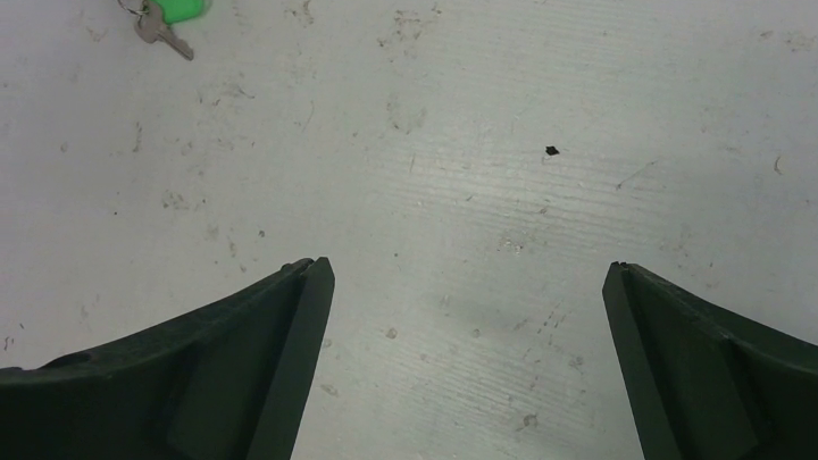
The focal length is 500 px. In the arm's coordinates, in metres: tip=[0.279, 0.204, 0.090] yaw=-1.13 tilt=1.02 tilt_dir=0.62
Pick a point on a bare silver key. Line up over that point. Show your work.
Bare silver key: at (153, 31)
Spot straight below the gripper: (520, 269)
Offset right in the image ≈ -0.232 m
Offset up in the image ≈ 0.147 m
Image right, in the arm's axes = (cos(yaw), sin(yaw)) = (cos(-1.13), sin(-1.13)) = (0.427, -0.904)
Image up, in the arm's axes = (-sin(yaw), cos(yaw)) = (0.904, 0.427)
Move = offset right · image right + offset up · image up = -0.232 · (0.427, -0.904) + 0.147 · (0.904, 0.427) = (0.034, 0.272) m
New position = tip + move = (0.279, 0.204) + (0.034, 0.272) = (0.313, 0.476) m
Length of the move = √(0.034² + 0.272²) = 0.274 m
Lined up before the move (within 0.02 m)? 0.274 ≥ 0.02, so no
